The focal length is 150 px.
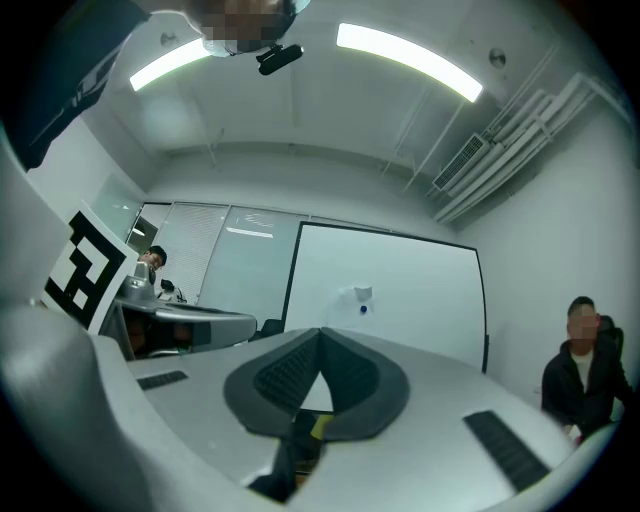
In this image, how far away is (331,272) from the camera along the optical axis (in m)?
0.687

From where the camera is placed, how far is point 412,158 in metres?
1.771

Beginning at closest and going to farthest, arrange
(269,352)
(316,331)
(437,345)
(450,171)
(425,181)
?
(269,352)
(316,331)
(437,345)
(450,171)
(425,181)

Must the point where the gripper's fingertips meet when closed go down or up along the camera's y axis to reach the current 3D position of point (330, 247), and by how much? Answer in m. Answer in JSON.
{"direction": "up", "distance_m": 0.080}

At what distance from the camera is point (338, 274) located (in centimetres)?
68.4

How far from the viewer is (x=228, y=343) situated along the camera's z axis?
0.384ft

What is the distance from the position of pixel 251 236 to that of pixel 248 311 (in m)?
0.857

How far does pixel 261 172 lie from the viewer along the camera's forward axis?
6.601 ft

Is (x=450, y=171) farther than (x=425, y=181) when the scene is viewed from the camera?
No

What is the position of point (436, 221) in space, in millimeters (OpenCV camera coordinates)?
(1857, -504, 2032)

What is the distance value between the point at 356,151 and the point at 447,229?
188.2 cm

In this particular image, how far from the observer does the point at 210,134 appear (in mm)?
1690

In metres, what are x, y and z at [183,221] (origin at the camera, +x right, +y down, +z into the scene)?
(-1.952, -0.452, 1.700)

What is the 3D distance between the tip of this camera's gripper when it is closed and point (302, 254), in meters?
0.617

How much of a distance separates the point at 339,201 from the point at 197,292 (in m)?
2.082

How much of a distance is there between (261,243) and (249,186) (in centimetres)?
92.1

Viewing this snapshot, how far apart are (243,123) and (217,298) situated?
2.312 metres

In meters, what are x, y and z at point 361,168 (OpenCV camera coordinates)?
(0.662, -1.352, 2.181)

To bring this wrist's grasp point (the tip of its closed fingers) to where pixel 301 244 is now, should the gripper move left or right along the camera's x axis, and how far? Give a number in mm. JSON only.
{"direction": "left", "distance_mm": 84}

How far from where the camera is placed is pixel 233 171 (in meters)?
1.991

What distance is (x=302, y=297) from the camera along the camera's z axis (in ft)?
2.108

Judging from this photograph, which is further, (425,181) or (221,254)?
(425,181)

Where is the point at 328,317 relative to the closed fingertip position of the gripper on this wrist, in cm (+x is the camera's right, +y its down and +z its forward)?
(4.3, 22.2, 50.6)

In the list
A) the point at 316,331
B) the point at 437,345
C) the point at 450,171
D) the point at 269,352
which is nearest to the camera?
the point at 269,352

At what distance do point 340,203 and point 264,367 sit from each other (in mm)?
2038

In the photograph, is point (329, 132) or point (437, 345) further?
point (329, 132)

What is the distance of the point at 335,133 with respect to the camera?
166.1 cm
